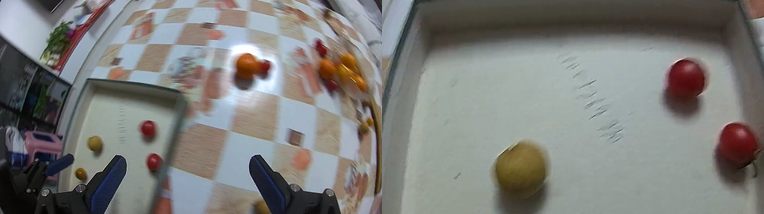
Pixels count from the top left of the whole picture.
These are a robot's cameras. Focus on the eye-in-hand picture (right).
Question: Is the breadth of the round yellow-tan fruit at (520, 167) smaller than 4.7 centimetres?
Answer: Yes.

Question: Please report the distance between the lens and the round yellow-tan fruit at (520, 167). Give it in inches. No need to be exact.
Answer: 6 inches.

